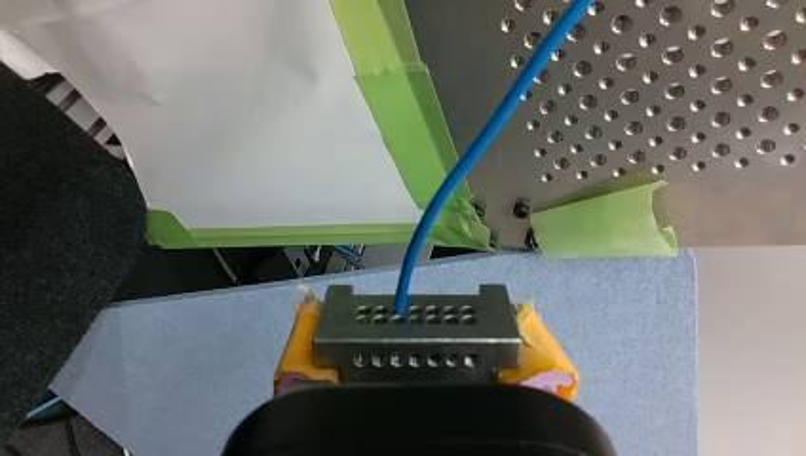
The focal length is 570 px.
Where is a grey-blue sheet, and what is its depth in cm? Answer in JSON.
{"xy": [166, 375], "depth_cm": 57.1}
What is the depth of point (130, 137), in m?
0.467
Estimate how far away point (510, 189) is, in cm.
35.8
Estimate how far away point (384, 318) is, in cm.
11.8
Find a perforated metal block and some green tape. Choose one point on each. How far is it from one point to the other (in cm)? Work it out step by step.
Perforated metal block: pixel (445, 342), depth ~ 11.1 cm
Green tape: pixel (605, 225), depth ~ 34.5 cm
Difference in the image plane ~ 11.7 cm
Depth difference = 34.5 - 11.1 = 23.4 cm
Distance = sqrt(difference in the image plane**2 + depth difference**2) = sqrt(11.7**2 + 23.4**2) = 26.2 cm
